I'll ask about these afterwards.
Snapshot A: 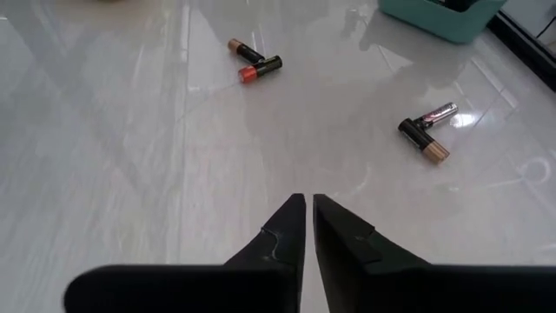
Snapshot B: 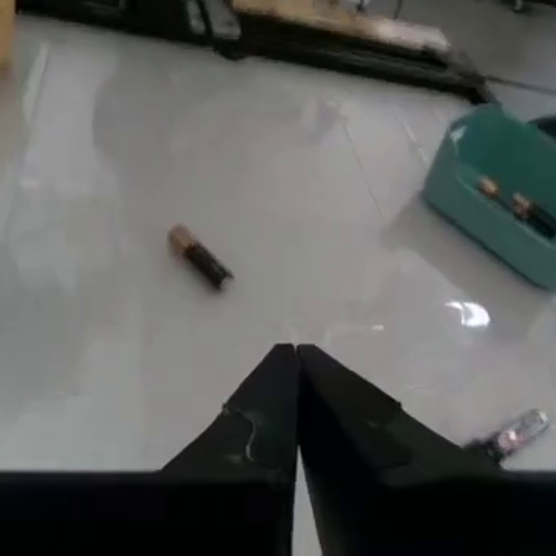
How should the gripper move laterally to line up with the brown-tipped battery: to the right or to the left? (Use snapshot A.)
right

